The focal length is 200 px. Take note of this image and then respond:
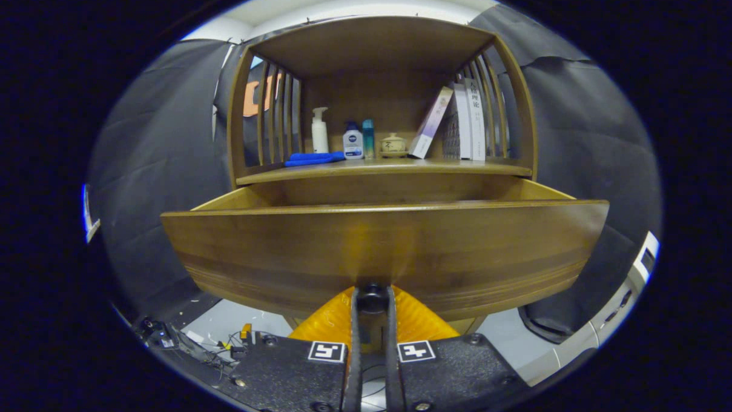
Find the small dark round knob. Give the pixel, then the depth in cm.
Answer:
(373, 297), 12.0 cm

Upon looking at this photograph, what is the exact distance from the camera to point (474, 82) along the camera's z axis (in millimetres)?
343

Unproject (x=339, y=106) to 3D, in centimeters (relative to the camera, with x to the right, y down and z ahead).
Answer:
(-9.2, -38.2, 56.7)

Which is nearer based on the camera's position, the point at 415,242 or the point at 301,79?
the point at 415,242

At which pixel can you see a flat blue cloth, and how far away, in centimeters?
(313, 159), 48.9 centimeters

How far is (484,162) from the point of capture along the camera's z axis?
35.5cm

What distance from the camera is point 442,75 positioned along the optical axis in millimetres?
481

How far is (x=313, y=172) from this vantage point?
11.70 inches

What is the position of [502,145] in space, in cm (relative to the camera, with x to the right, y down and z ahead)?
(29.3, -15.6, 32.6)

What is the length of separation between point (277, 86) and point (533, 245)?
1.03m

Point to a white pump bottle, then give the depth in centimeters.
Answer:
(319, 131), 52.7 centimeters

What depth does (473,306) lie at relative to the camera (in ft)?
0.47

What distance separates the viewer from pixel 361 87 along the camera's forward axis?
1.758 ft

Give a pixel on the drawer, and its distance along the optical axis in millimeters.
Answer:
(380, 249), 132 millimeters

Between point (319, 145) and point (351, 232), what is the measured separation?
483 millimetres

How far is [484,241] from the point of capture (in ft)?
0.41

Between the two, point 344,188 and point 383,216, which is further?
point 344,188

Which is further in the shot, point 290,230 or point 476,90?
point 476,90

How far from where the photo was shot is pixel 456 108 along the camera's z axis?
390 mm

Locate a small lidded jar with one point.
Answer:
[393, 145]

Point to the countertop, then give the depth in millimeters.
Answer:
(380, 169), 291 millimeters

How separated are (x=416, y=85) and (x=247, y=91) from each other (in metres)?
1.01

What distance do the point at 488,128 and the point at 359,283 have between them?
46.5 centimetres
